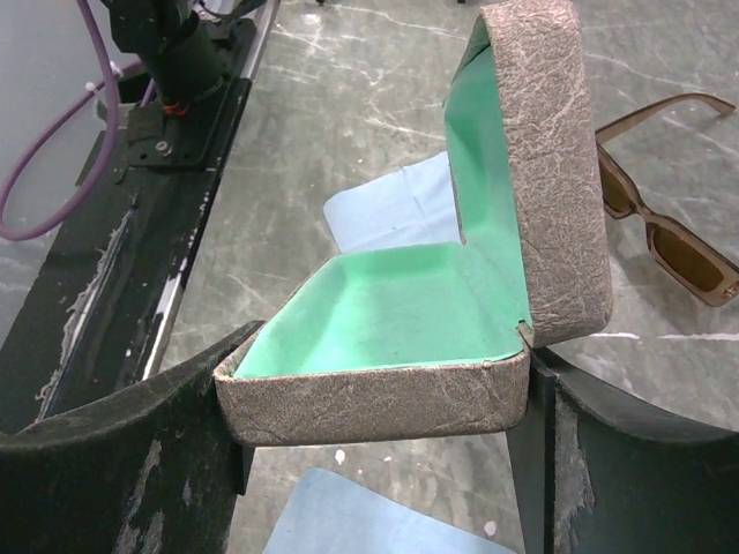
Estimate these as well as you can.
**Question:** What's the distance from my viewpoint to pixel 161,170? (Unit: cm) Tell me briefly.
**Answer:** Looks like 44.3 centimeters.

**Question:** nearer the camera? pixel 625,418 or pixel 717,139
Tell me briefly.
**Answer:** The nearer one is pixel 625,418.

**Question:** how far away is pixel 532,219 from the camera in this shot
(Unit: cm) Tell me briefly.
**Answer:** Its depth is about 9.3 centimeters.

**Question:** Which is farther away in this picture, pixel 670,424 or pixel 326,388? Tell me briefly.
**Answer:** Pixel 326,388 is the more distant one.

